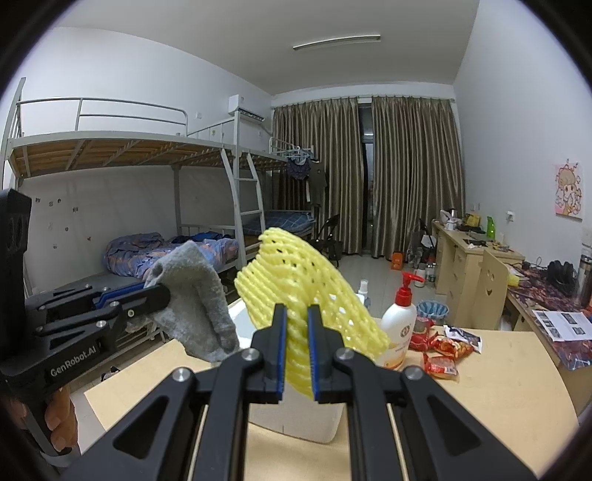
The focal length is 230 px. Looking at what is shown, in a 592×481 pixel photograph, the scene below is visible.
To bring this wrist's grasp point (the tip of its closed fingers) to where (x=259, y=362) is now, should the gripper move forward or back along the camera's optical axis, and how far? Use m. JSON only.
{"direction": "back", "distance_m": 0.057}

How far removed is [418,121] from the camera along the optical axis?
2796mm

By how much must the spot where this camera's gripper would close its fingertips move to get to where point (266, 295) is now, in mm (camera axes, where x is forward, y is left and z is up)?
(6, 19, 10)

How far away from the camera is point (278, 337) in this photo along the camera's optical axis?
0.089m

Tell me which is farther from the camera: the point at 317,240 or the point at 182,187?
the point at 317,240

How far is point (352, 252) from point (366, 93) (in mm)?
2830

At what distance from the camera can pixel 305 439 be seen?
0.237 m

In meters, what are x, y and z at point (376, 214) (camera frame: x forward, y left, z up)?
(3.474, -1.297, 0.605)

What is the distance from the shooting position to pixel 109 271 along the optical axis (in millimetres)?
1564

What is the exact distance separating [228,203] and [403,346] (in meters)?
3.283

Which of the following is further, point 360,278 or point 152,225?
point 360,278

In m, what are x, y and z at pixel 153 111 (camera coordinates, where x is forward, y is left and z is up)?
(1.862, 1.658, 1.635)

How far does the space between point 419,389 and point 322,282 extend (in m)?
0.081

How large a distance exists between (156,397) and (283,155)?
332.1cm

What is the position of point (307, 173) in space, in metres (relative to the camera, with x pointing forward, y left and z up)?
(3.011, -0.155, 1.087)

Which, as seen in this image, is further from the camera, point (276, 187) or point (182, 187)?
point (276, 187)

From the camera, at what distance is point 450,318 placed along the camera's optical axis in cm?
149.8

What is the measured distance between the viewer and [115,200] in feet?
5.543

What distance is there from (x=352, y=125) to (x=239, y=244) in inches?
113.76

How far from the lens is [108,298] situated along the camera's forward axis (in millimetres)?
129

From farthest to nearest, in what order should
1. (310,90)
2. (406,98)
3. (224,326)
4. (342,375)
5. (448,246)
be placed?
(310,90) > (406,98) > (448,246) > (224,326) > (342,375)

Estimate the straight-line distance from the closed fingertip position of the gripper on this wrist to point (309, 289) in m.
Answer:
0.017

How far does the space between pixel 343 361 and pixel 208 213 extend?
10.374ft

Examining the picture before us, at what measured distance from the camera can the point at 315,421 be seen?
215mm

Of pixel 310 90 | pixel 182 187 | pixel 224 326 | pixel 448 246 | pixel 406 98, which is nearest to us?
pixel 224 326

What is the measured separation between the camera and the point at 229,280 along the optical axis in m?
2.514

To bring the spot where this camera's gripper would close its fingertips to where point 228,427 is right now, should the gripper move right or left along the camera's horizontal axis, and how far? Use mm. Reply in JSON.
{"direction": "left", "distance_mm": 18}
